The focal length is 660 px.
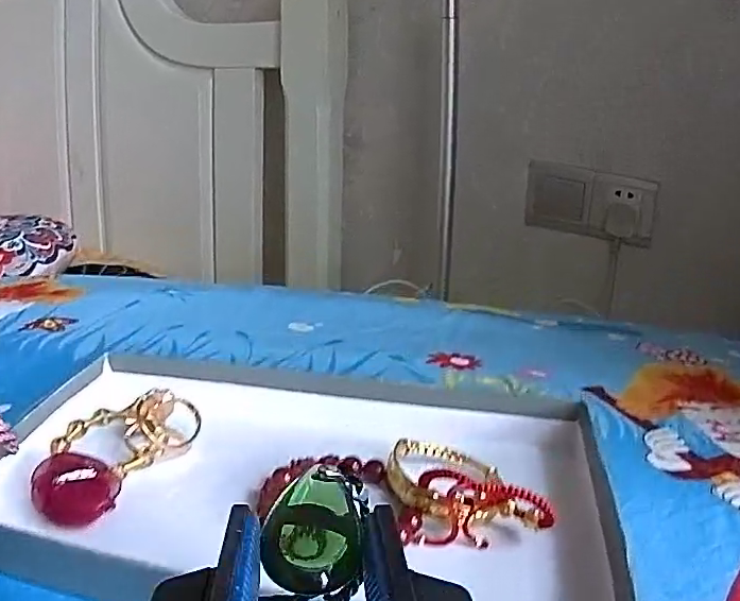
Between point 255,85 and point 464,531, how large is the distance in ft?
2.543

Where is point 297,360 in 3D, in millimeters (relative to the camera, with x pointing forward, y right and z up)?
(461, -51, -42)

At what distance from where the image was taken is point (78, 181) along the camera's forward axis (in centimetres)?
106.5

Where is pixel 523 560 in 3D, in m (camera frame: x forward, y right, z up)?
(0.265, 0.069, -0.111)

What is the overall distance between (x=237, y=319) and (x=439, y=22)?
0.539 metres

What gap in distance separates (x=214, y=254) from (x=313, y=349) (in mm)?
572

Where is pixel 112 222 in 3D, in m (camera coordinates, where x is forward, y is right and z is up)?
(1.059, -0.438, 0.141)

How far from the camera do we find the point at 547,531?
0.283 meters

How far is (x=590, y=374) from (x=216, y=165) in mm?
684

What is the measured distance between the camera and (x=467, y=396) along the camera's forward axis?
35.6 centimetres

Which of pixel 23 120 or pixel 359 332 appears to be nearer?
pixel 359 332

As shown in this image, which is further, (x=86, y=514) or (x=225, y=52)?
(x=225, y=52)

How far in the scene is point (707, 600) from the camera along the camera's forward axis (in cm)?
24.0

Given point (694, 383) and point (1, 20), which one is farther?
point (1, 20)

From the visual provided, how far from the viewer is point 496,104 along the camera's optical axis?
32.92 inches

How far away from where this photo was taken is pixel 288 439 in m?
0.346

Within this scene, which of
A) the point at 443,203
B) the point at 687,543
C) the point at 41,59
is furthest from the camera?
the point at 41,59

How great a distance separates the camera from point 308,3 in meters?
0.811

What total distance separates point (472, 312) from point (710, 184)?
0.437 meters

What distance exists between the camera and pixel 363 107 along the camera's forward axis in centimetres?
90.1

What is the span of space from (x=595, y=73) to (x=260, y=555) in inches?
31.77

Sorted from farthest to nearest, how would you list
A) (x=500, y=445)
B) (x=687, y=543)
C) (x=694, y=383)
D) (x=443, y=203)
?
(x=443, y=203) → (x=694, y=383) → (x=500, y=445) → (x=687, y=543)

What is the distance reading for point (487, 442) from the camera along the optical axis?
13.91 inches
